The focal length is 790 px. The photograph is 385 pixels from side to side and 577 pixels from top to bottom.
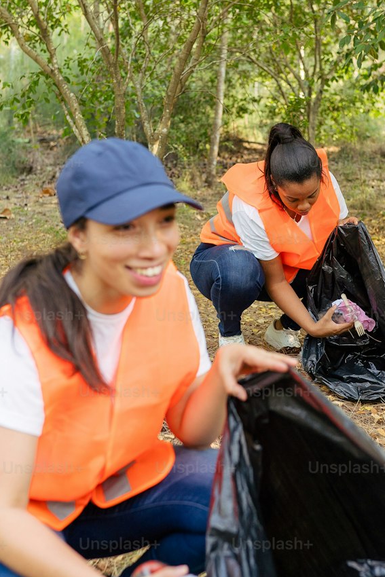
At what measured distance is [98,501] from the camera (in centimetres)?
179

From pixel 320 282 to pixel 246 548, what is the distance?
2.21 meters

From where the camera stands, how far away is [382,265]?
342cm

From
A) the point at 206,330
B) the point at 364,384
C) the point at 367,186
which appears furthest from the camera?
the point at 367,186

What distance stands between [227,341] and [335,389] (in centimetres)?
63

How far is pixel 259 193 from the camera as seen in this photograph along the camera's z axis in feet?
11.9

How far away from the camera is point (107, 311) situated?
1714 mm

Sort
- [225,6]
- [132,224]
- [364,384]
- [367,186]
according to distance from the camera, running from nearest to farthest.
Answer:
[132,224] < [364,384] < [225,6] < [367,186]

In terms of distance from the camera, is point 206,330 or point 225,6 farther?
point 225,6

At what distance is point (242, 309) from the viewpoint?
12.4 ft

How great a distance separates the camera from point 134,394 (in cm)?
169

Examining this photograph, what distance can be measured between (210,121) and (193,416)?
7.98 metres

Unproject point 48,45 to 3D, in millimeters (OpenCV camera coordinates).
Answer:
(-1049, -1778, 5791)

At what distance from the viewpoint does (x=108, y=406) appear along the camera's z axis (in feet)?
5.45

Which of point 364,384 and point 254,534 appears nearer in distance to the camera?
point 254,534

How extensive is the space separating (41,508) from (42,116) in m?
9.36

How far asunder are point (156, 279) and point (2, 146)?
26.4 ft

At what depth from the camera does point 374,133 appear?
10.6 metres

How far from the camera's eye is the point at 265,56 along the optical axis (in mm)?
8409

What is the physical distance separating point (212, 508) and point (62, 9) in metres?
5.74

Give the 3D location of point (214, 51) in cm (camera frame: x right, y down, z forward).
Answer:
(22, -230, 765)

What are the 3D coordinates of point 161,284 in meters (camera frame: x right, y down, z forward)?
(-0.07, -0.01, 1.74)

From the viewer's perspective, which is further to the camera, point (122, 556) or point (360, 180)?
point (360, 180)
